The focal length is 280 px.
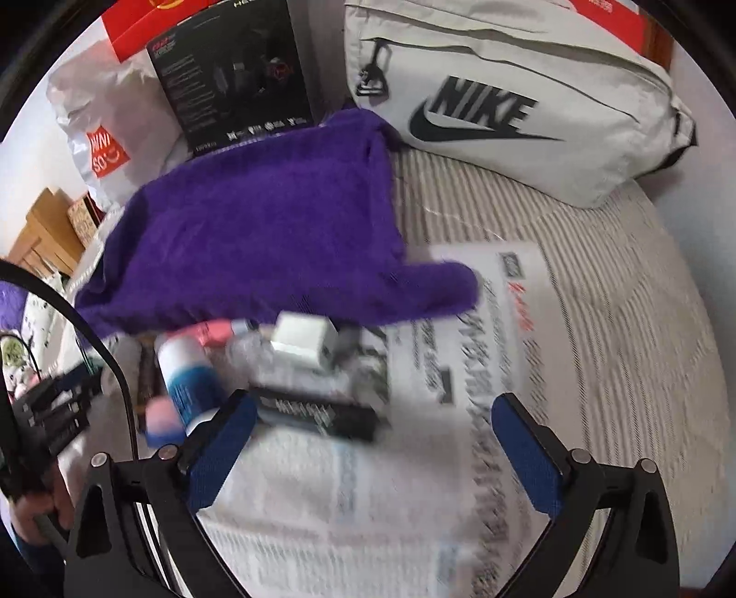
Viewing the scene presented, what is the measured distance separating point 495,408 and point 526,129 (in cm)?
22.5

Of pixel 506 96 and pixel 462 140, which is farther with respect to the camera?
pixel 462 140

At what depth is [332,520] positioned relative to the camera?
0.389 feet

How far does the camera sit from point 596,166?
168mm

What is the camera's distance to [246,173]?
0.884ft

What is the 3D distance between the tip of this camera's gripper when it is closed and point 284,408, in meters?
0.06

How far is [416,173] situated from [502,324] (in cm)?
17.1

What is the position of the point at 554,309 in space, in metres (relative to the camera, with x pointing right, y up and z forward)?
(0.119, 0.002, 0.159)

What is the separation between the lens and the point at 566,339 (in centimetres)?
15.2

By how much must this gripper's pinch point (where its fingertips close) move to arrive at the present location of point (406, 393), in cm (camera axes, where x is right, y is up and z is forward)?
(1.7, -0.8, 2.4)

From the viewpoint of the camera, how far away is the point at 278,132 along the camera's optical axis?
32.8 cm

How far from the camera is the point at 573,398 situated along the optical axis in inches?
5.36

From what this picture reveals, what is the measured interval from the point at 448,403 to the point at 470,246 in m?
0.11

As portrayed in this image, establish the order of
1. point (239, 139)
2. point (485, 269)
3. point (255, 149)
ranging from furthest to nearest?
point (239, 139), point (255, 149), point (485, 269)

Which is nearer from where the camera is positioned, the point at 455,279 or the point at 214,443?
the point at 214,443

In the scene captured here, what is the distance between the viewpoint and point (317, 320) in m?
0.15

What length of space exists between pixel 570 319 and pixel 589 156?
5.91 inches

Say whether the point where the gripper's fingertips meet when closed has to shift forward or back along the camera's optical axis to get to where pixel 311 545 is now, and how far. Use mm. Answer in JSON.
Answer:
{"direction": "back", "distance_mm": 20}

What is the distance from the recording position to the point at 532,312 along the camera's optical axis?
0.530ft

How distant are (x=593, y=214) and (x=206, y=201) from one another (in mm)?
419

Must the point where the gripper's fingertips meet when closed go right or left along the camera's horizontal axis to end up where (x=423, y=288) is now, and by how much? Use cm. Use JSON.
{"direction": "right", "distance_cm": 2.5}

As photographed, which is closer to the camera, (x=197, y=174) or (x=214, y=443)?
(x=214, y=443)

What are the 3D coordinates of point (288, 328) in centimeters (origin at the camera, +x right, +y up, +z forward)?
(-4.7, -0.8, 15.0)

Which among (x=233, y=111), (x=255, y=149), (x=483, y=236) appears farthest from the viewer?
(x=233, y=111)

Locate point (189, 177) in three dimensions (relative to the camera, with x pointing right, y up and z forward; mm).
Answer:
(-228, 168, 265)

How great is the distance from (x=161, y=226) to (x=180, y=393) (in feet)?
0.80

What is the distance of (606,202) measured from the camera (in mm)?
221
